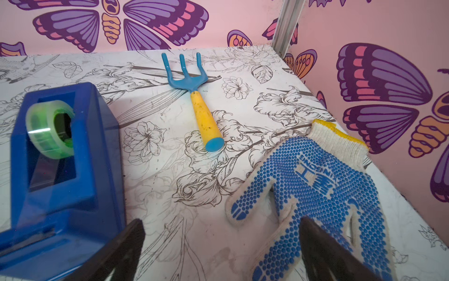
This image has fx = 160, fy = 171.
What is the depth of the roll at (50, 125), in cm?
12.3
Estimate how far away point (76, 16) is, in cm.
31.3
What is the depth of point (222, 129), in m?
0.229
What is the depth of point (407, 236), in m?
0.161
